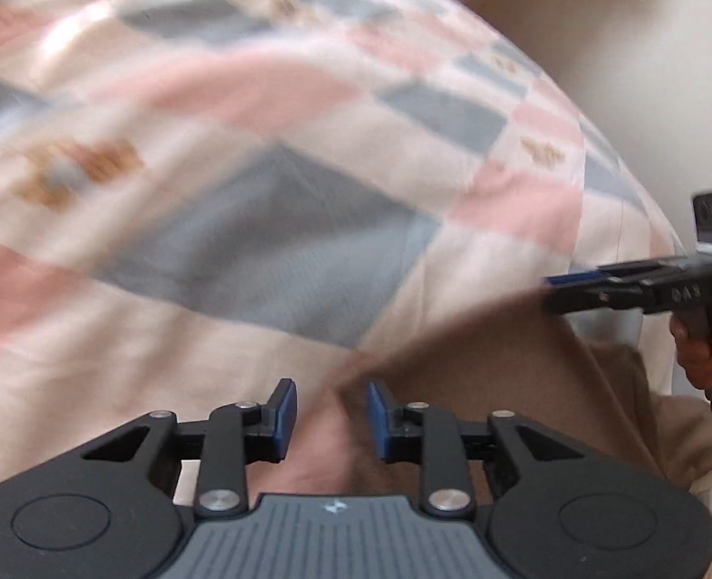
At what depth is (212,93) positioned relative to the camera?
241 millimetres

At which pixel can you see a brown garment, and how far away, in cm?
(500, 368), 21.2 cm

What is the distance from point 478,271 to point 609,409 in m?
0.152

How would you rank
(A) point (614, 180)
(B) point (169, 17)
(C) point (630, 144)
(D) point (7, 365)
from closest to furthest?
(D) point (7, 365) → (B) point (169, 17) → (A) point (614, 180) → (C) point (630, 144)

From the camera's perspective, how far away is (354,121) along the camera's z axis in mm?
302

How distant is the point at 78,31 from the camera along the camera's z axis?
8.59 inches

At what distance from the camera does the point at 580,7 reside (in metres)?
1.243

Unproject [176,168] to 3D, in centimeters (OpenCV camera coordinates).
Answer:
(-10.2, -7.0, 20.2)

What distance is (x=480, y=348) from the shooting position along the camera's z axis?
209 mm

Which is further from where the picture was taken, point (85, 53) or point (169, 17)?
point (169, 17)

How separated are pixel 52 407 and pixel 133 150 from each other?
0.151 m

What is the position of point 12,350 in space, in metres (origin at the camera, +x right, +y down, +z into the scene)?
(-0.146, 0.026, 0.118)

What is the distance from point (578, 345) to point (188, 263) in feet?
0.838

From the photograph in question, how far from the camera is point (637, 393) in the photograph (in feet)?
0.917

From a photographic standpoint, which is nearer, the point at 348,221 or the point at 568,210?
the point at 348,221

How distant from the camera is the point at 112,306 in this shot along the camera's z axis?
0.155m

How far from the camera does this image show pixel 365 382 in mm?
181

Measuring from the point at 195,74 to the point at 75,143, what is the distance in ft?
0.359
